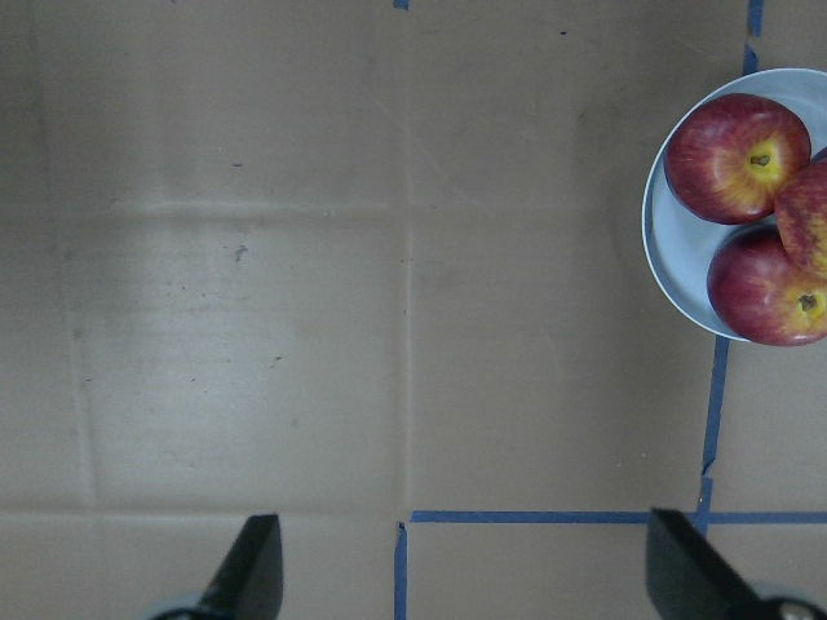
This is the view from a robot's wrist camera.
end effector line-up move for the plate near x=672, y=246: 16.6cm right, then 7.9cm up
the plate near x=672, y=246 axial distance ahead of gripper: 26.6cm
